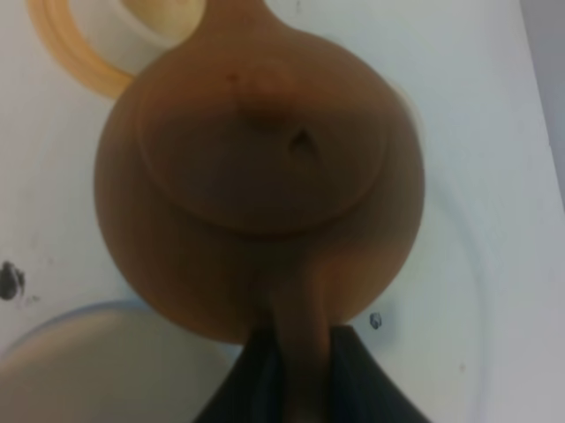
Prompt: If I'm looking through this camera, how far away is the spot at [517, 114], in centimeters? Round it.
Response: around 36 centimeters

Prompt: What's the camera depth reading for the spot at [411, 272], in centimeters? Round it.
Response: around 29 centimeters

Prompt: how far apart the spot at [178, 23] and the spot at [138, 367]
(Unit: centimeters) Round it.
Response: around 13 centimeters

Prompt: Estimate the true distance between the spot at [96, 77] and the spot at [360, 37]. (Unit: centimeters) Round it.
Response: around 14 centimeters

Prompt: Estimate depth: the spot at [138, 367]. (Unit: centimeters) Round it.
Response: around 20 centimeters

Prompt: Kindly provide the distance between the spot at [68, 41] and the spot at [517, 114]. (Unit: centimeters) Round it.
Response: around 28 centimeters

